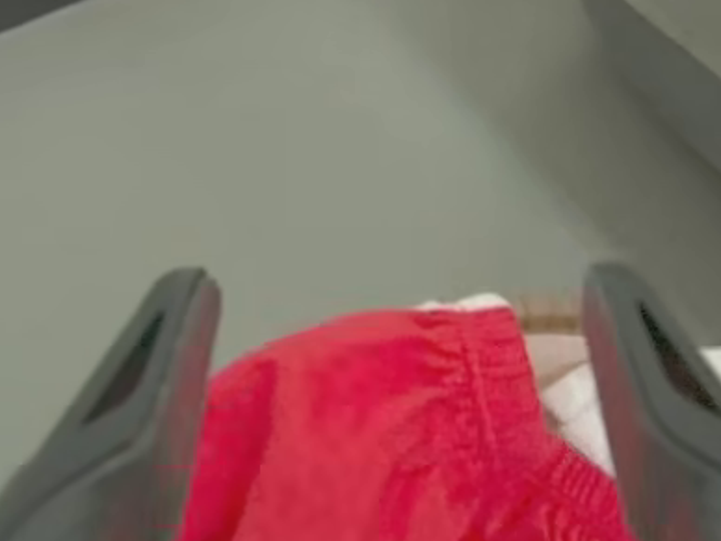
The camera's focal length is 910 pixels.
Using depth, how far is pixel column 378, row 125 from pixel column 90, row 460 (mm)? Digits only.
445
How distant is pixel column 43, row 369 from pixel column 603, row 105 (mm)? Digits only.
338
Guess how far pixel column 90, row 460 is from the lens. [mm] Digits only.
81
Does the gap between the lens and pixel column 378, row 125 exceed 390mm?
yes
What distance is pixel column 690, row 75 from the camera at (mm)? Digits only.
414
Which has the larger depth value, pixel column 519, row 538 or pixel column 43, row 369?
pixel column 43, row 369
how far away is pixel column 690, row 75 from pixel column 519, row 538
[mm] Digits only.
245
